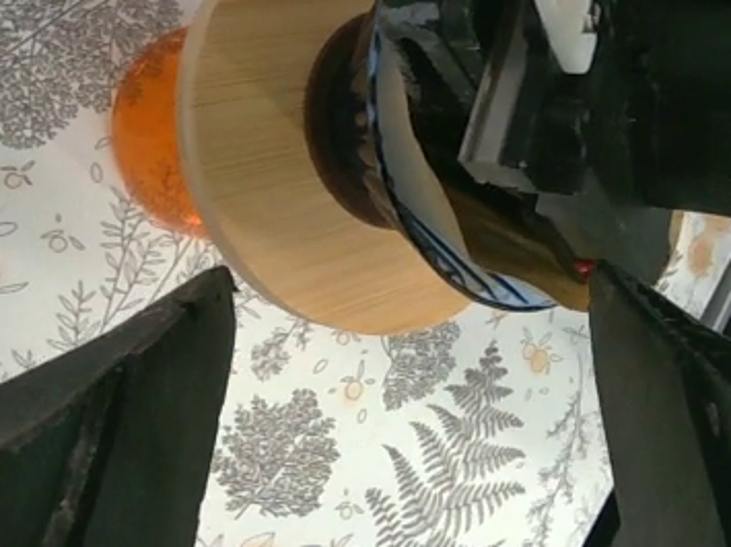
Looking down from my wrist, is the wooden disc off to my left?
yes
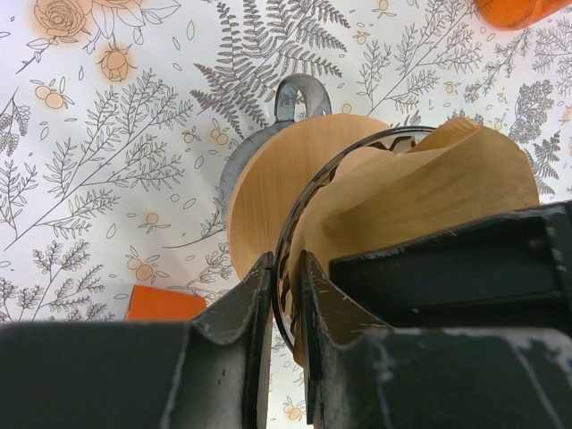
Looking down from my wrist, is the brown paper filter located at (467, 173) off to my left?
no
